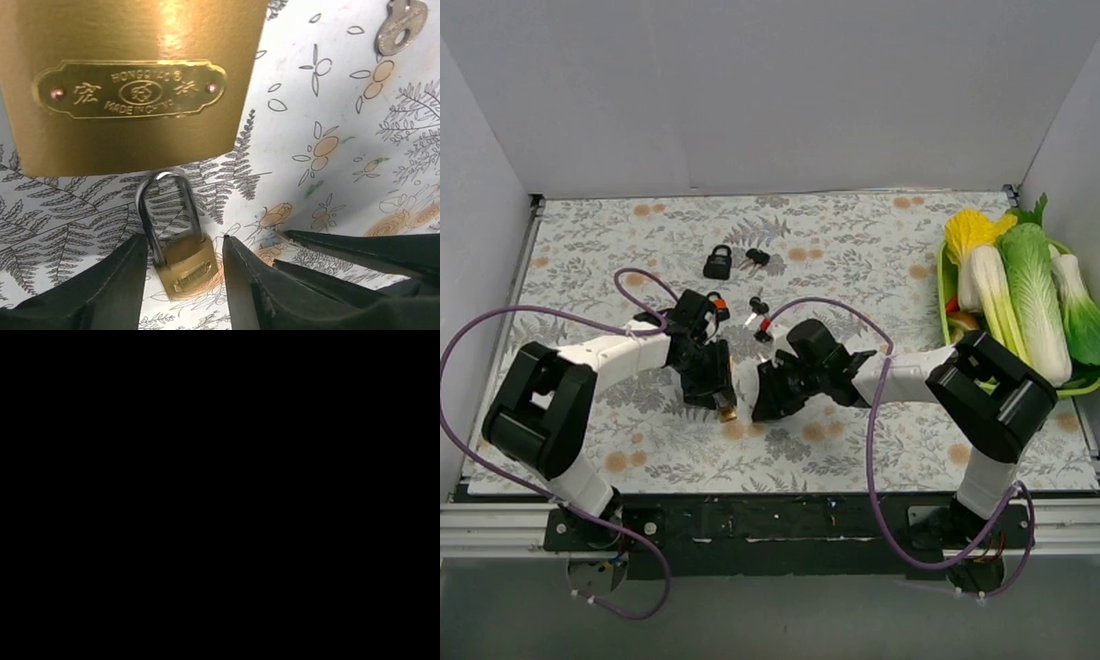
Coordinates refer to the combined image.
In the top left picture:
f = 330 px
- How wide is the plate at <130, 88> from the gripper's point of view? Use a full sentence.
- The width across the plate at <130, 88> works out to 14 millimeters.
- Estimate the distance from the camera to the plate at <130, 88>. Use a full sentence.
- The plate at <130, 88> is at a depth of 82 millimeters.
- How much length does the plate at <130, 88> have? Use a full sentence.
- The estimated length of the plate at <130, 88> is 50 millimeters.
